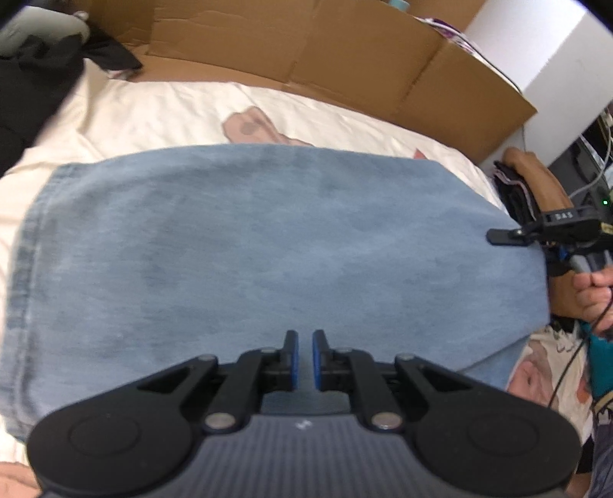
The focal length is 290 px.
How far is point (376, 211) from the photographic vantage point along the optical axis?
0.721ft

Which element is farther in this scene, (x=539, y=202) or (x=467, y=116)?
(x=467, y=116)

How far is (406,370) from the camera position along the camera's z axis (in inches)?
3.35

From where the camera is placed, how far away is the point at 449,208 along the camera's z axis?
0.810ft

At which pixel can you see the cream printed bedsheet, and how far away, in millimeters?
(161, 111), 251 millimeters

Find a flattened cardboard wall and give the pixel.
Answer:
[345,50]

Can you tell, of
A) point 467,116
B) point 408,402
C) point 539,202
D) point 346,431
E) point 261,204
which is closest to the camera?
point 346,431

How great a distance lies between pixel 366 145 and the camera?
1.131 feet

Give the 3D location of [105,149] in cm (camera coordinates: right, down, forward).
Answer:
(-18.5, -11.2, 20.1)

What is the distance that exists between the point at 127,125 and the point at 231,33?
0.940 ft

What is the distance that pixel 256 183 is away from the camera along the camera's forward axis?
0.643ft

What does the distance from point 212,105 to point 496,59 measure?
1.808 ft

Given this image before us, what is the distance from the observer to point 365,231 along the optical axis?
0.679ft

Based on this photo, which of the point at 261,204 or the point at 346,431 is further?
the point at 261,204

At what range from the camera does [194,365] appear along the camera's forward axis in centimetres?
8.8

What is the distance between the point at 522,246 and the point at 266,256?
0.247 meters

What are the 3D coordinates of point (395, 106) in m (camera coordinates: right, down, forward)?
(0.173, -0.313, 0.466)

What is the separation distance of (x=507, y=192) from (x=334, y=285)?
1.533 ft

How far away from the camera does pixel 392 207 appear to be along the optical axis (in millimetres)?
227
